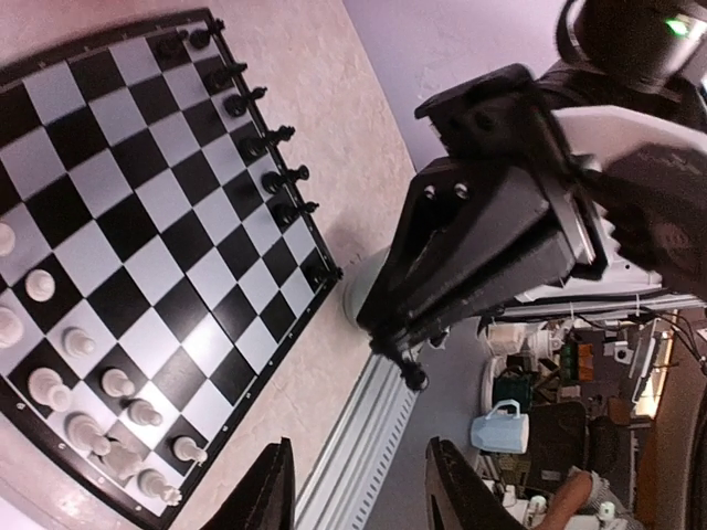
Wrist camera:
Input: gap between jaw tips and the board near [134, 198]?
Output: 19.9 cm.
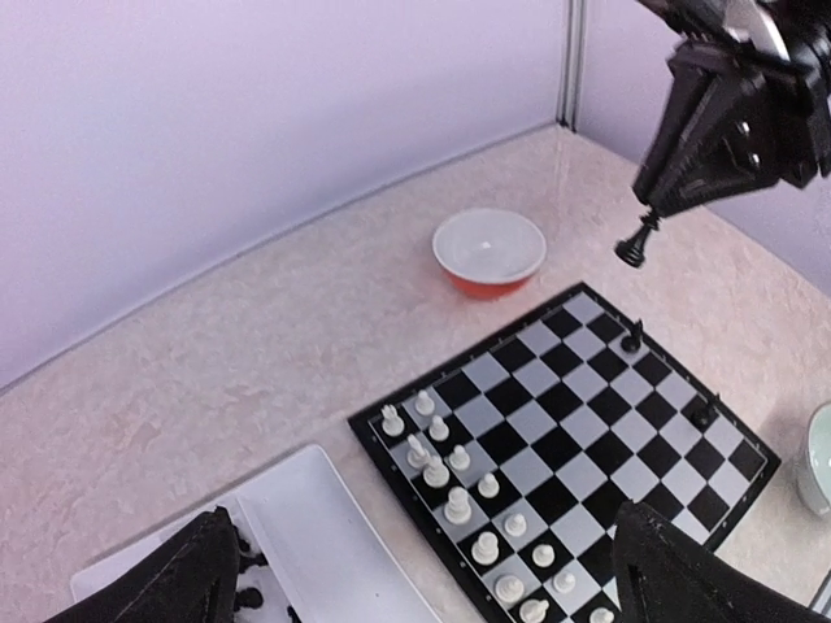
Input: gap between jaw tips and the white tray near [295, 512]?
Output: 29.0 cm.
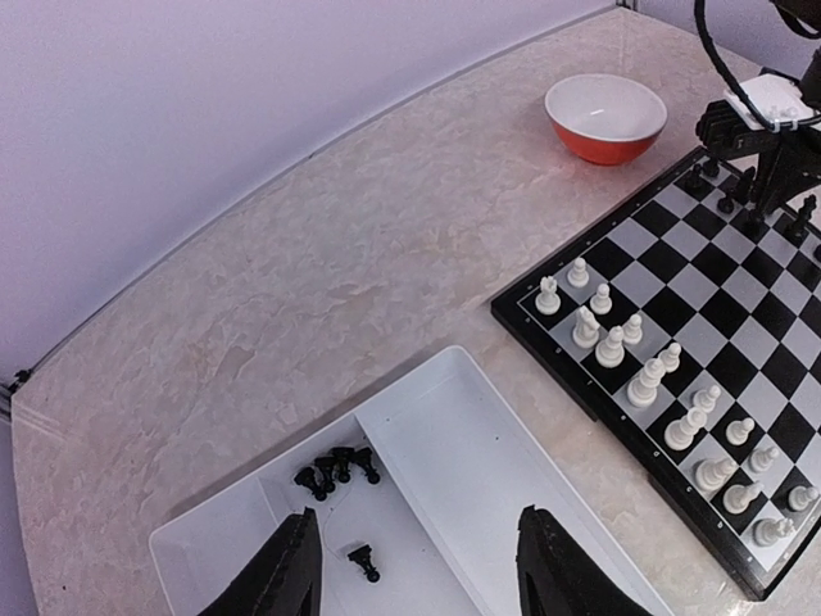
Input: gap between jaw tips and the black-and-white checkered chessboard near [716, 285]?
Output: 30.6 cm.
